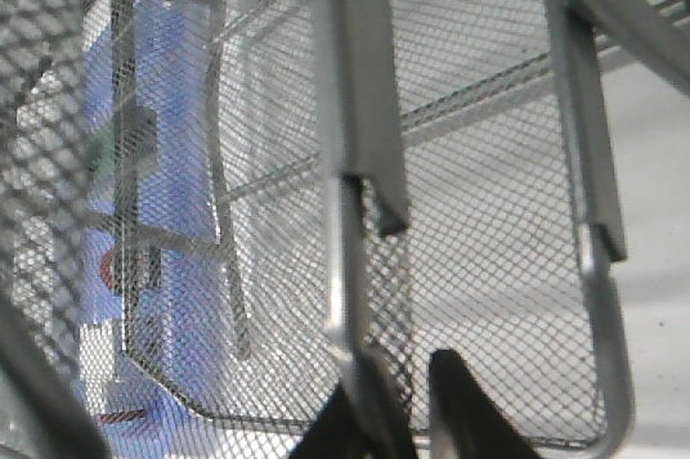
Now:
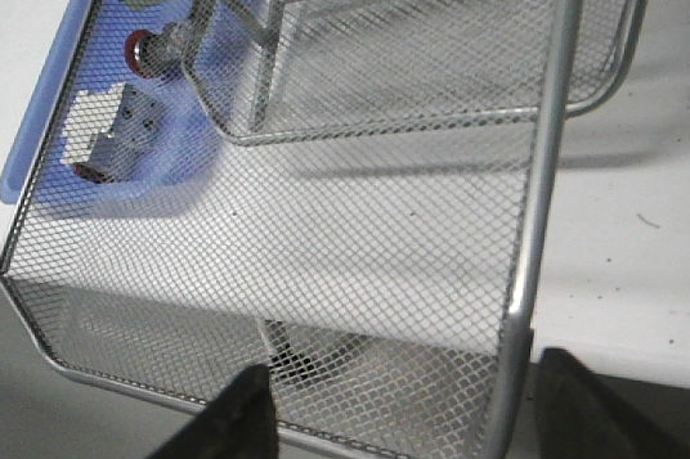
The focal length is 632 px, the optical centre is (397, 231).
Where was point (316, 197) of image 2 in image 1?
hidden
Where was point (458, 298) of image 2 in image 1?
out of view
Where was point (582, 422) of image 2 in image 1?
on the gripper
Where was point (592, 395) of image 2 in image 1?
on the gripper
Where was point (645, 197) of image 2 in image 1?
out of view
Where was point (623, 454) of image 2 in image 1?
on the gripper
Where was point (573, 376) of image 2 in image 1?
on the gripper
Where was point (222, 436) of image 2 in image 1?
on the gripper
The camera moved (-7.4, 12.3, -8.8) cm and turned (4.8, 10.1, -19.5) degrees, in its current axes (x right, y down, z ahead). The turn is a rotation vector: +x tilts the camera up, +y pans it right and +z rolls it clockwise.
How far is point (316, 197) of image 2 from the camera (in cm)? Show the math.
Match in image 1: hidden, so can't triangulate
Depth by eye ≈ 37.6 cm
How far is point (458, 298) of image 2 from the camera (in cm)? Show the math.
Match in image 1: out of view, so can't triangulate
Depth by eye ≈ 29.8 cm
